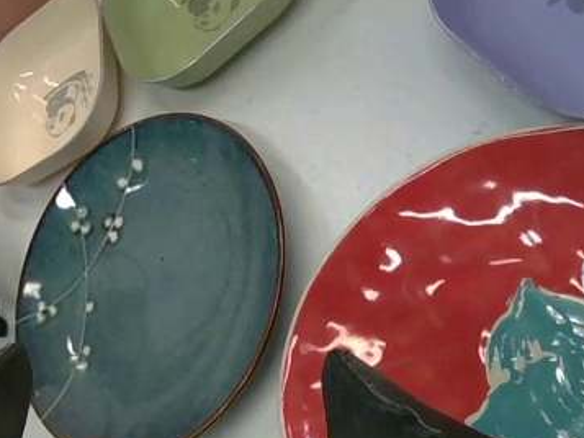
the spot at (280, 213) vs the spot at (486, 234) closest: the spot at (486, 234)
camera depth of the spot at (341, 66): 14.8 in
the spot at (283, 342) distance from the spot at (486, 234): 4.5 in
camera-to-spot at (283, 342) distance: 13.2 in
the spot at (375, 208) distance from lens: 11.9 in
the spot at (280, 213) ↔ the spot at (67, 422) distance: 7.2 in
